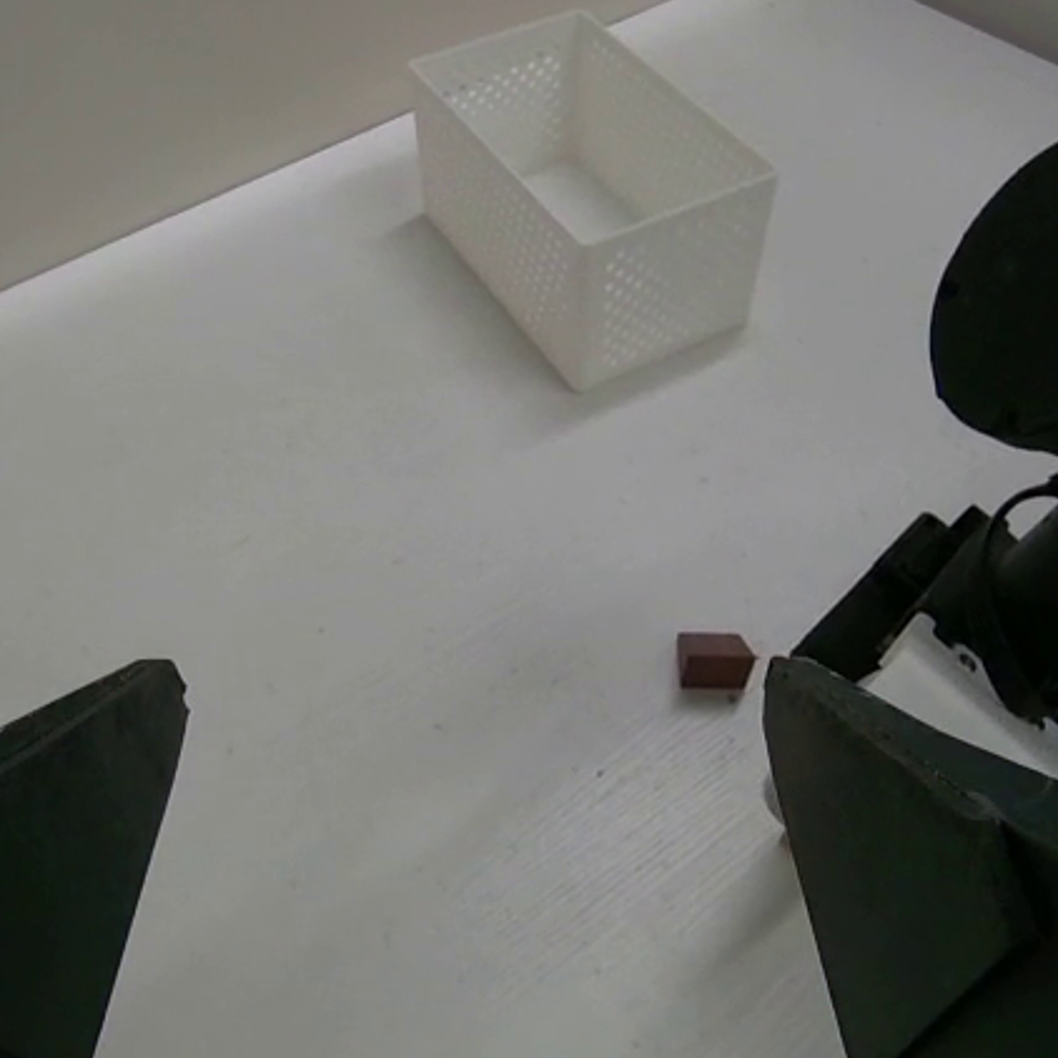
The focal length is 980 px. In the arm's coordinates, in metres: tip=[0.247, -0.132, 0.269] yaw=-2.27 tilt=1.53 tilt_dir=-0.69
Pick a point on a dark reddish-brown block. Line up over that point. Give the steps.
Dark reddish-brown block: at (715, 660)
Going straight down, the gripper lands at: (516, 1041)
Error right in the image ≈ 0.089 m
Error up in the image ≈ 0.148 m
Image right, in the arm's axes = (cos(yaw), sin(yaw)) = (cos(-2.27), sin(-2.27)) = (-0.644, -0.765)
Image up, in the arm's axes = (-sin(yaw), cos(yaw)) = (0.765, -0.644)
Move = error right * image right + error up * image up = 0.089 * (-0.644, -0.765) + 0.148 * (0.765, -0.644) = (0.056, -0.163) m
Target = tip + move = (0.247, -0.132) + (0.056, -0.163) = (0.303, -0.295) m
Length of the move = sqrt(0.056^2 + (-0.163)^2) = 0.172 m
Lined up before the move (within 0.02 m)? 0.172 >= 0.02, so no
